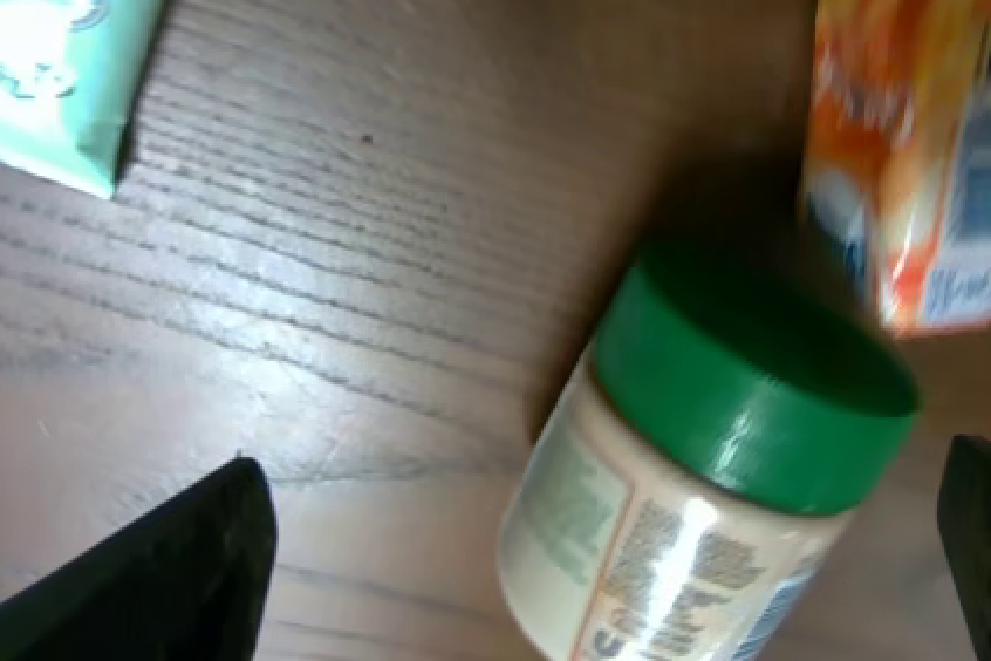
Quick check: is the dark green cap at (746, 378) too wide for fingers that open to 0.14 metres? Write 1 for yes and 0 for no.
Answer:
0
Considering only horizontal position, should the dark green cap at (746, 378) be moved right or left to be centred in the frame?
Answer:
left
